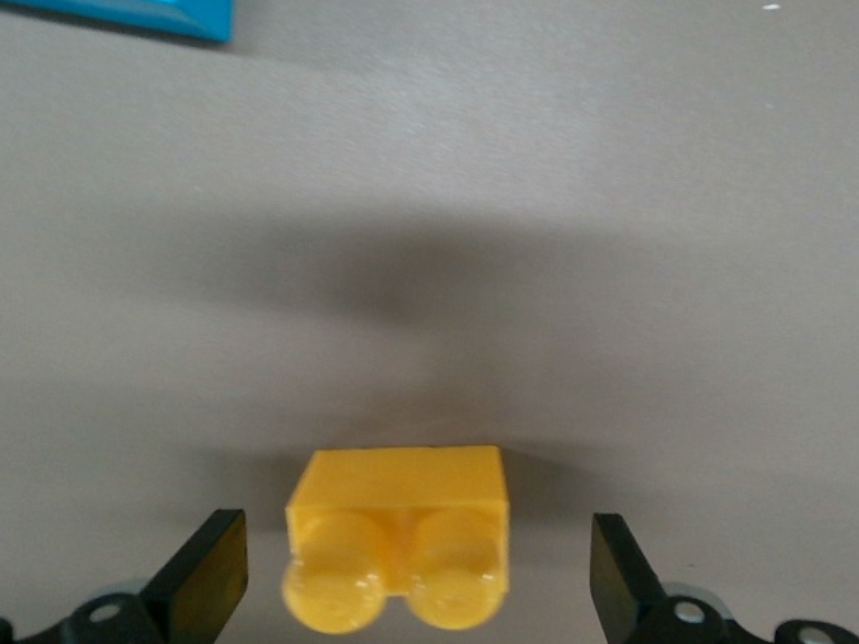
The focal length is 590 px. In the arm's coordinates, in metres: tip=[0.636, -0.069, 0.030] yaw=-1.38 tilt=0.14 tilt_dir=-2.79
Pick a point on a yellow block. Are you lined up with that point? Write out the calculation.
Yellow block: at (401, 535)
Where the gripper would land: (423, 497)
Offset right in the image ≈ -0.006 m
Offset up in the image ≈ -0.011 m
Image right, in the arm's axes = (cos(yaw), sin(yaw)) = (cos(-1.38), sin(-1.38)) = (0.190, -0.982)
Image up, in the arm's axes = (-sin(yaw), cos(yaw)) = (0.982, 0.190)
Move = offset right × image right + offset up × image up = -0.006 × (0.190, -0.982) + (-0.011) × (0.982, 0.190) = (-0.012, 0.004) m
Target = tip + move = (0.636, -0.069) + (-0.012, 0.004) = (0.624, -0.065) m
Length of the move = √((-0.012)² + 0.004²) = 0.013 m
Lined up (within 0.02 m)? 0.013 < 0.02, so yes
